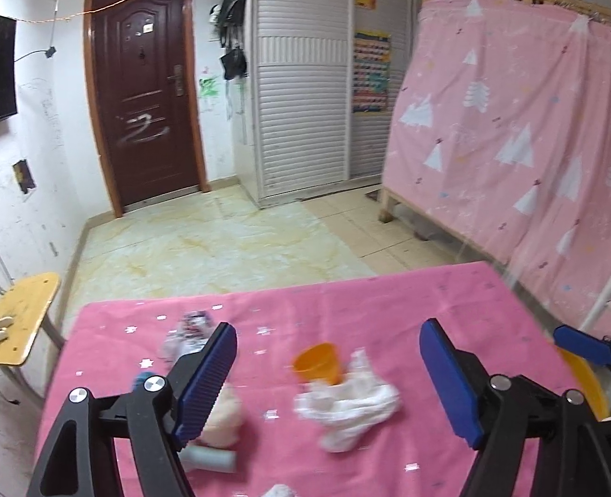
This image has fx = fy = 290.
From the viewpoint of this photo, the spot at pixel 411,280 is 34.0 centimetres away.
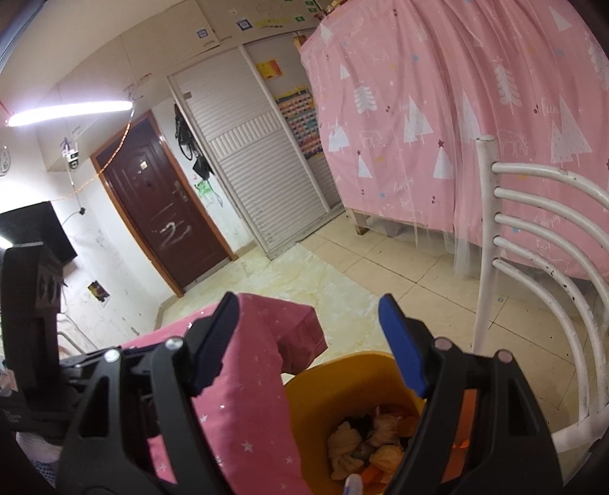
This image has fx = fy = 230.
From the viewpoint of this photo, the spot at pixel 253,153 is 187.5 centimetres away.
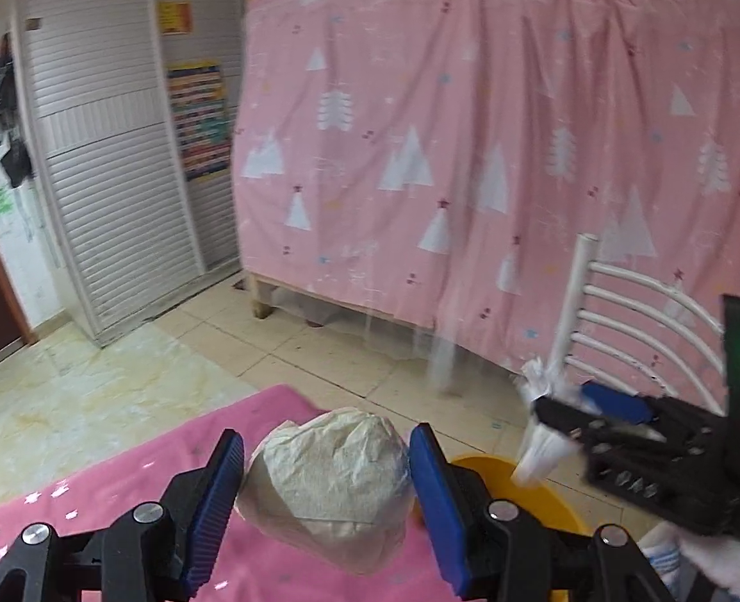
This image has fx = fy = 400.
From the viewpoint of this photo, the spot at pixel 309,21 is 119.6 centimetres away.
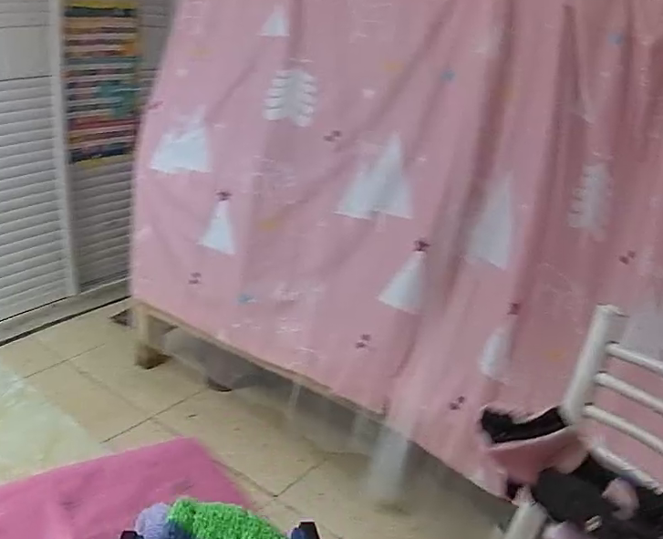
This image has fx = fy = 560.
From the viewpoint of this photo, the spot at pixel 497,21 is 113.5 centimetres away.
